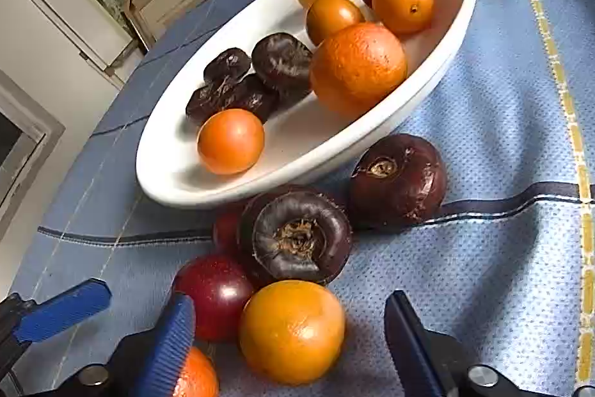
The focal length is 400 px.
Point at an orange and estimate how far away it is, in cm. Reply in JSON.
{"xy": [293, 321], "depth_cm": 11.9}
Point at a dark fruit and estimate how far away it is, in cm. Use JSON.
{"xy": [400, 180], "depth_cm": 14.2}
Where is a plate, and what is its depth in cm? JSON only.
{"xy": [172, 168], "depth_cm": 25.9}
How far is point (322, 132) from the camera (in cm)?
20.3
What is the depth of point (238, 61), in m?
0.287
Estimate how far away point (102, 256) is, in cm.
30.5
